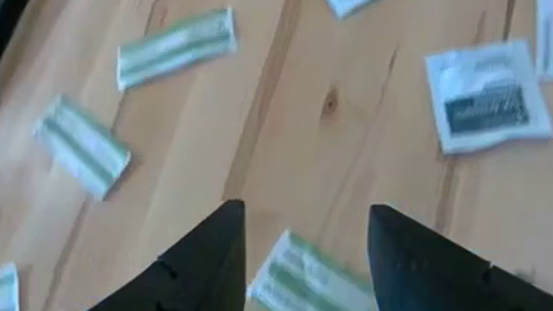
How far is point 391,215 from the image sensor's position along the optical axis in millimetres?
102

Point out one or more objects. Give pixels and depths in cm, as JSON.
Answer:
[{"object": "green-and-white strip", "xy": [317, 304], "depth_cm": 24.0}]

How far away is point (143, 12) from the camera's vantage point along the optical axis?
0.340 m

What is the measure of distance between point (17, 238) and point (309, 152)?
8.00 inches

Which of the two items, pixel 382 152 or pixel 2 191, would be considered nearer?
pixel 382 152

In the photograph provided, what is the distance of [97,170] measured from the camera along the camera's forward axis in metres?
0.308

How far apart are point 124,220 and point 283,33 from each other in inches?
5.90

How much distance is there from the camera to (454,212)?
232 millimetres

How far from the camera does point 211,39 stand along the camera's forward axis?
0.311 m

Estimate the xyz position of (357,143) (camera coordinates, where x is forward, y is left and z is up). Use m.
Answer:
(0.258, -0.043, 0.007)

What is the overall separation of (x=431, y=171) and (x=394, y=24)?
0.089 metres

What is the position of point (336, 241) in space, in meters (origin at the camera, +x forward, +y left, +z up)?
(0.246, -0.030, -0.043)

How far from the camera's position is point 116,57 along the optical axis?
1.099ft

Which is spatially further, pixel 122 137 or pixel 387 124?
pixel 122 137

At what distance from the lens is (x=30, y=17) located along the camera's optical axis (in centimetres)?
38.0

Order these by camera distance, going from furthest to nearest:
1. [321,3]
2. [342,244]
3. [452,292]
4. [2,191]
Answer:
[2,191] → [321,3] → [342,244] → [452,292]

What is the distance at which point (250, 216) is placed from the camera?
26.6 cm

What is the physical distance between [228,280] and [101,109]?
0.271 meters
